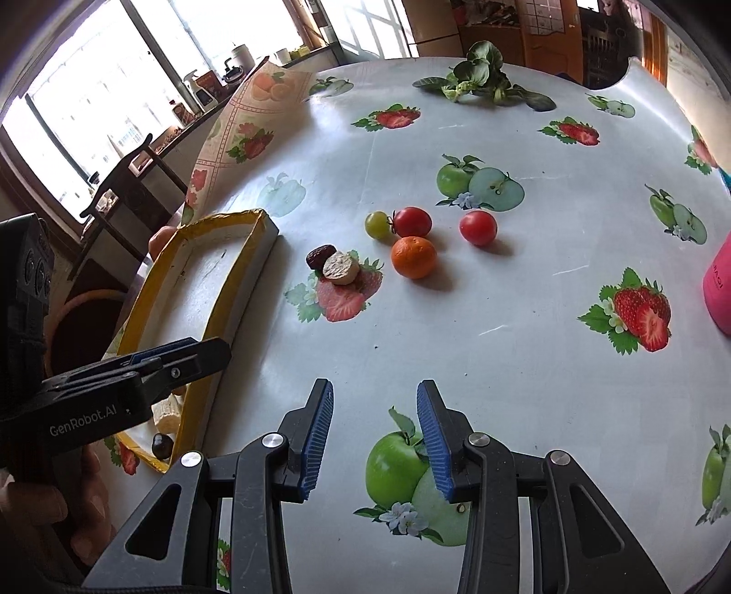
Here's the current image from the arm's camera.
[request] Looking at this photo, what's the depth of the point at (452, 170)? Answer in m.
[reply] 0.264 m.
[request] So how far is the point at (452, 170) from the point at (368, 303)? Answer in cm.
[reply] 17.4 cm.
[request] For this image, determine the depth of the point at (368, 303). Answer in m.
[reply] 0.229 m.
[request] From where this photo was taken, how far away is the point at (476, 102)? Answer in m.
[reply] 0.302 m.
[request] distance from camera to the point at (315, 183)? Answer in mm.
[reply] 324 mm.
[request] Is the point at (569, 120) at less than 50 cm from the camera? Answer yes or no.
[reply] Yes.
